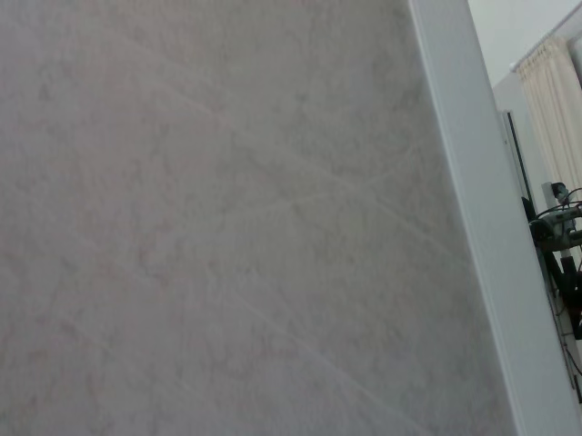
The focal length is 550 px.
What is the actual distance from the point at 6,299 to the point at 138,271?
131mm

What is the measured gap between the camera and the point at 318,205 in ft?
1.77

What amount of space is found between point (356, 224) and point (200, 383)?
21.0cm

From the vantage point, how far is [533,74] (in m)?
3.25

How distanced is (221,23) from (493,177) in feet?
1.05

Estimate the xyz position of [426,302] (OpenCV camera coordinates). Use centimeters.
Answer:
(12.3, 7.8, 52.2)

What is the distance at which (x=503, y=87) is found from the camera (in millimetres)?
3364

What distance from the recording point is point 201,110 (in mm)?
565

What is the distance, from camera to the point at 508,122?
1.84 meters

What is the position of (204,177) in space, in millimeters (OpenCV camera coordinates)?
(-93, -42, 551)

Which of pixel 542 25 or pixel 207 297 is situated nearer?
pixel 207 297

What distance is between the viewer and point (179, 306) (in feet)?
1.73

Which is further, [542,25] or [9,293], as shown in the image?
[542,25]

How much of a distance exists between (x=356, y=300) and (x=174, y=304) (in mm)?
174

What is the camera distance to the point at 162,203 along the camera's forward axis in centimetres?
54.8

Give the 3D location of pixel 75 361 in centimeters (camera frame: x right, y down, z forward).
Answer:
(-20.8, 13.4, 52.4)

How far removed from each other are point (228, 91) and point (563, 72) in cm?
310.2

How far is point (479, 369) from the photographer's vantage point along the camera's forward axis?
51.1 cm

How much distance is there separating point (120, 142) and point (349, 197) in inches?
9.41

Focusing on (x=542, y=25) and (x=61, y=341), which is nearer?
(x=61, y=341)

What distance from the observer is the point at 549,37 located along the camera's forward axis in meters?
3.26
